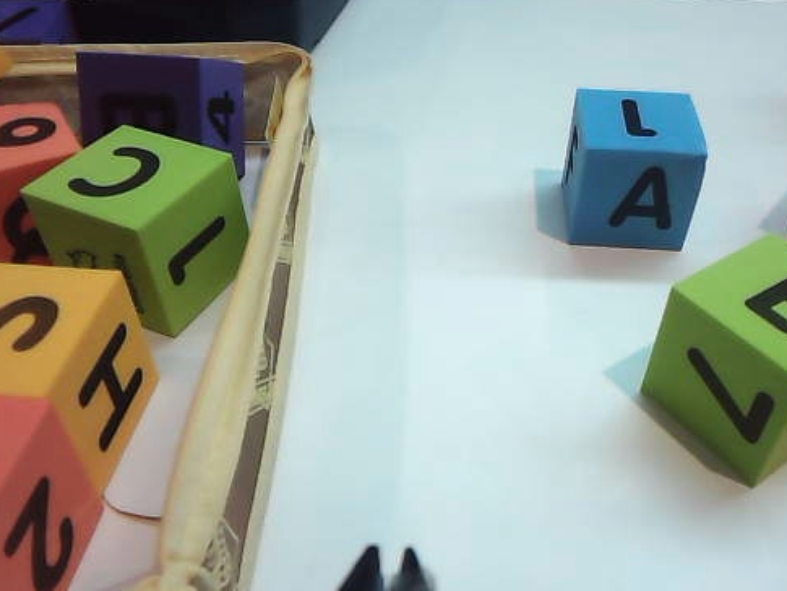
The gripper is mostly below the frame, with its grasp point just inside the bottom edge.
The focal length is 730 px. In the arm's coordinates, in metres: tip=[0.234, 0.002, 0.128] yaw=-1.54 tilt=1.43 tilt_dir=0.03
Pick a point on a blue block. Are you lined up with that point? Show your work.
Blue block: pixel (635, 161)
Spot straight below the gripper: below the picture
Offset right in the picture ≈ 0.079 m
Offset up in the picture ≈ 0.214 m
Picture right, in the arm's axes = (cos(yaw), sin(yaw)) = (cos(-1.54), sin(-1.54)) = (0.031, -1.000)
Picture up, in the arm's axes = (-sin(yaw), cos(yaw)) = (1.000, 0.031)
Move = offset right * picture right + offset up * picture up = 0.079 * (0.031, -1.000) + 0.214 * (1.000, 0.031) = (0.216, -0.072) m
Target = tip + move = (0.234, 0.002) + (0.216, -0.072) = (0.450, -0.070) m
Distance to move = sqrt(0.216^2 + (-0.072)^2) = 0.228 m
Lined up (within 0.02 m)? 0.228 >= 0.02, so no
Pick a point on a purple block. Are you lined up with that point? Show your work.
Purple block: pixel (180, 96)
Spot straight below the gripper: below the picture
Offset right in the picture ≈ -0.104 m
Offset up in the picture ≈ 0.227 m
Picture right, in the arm's axes = (cos(yaw), sin(yaw)) = (cos(-1.54), sin(-1.54)) = (0.031, -1.000)
Picture up, in the arm's axes = (-sin(yaw), cos(yaw)) = (1.000, 0.031)
Move = offset right * picture right + offset up * picture up = -0.104 * (0.031, -1.000) + 0.227 * (1.000, 0.031) = (0.224, 0.111) m
Target = tip + move = (0.234, 0.002) + (0.224, 0.111) = (0.458, 0.113) m
Distance to move = sqrt(0.224^2 + 0.111^2) = 0.250 m
Lined up (within 0.02 m)? 0.250 >= 0.02, so no
